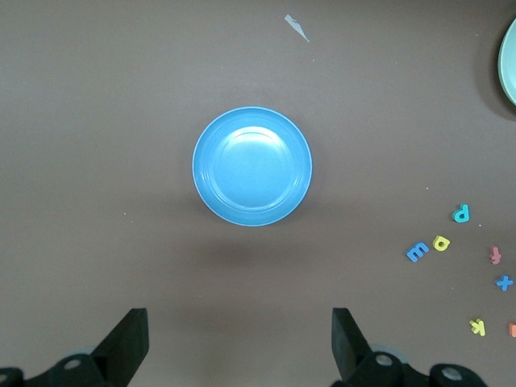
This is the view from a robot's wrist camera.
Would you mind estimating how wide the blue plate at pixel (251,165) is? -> 19.6 centimetres
